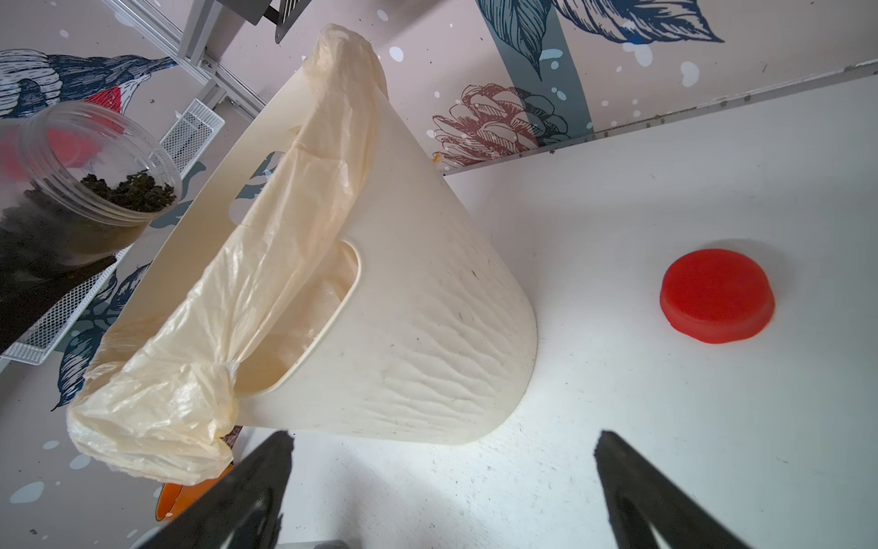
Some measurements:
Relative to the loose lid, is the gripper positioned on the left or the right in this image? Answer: Left
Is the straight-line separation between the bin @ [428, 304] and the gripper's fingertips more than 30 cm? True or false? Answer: False
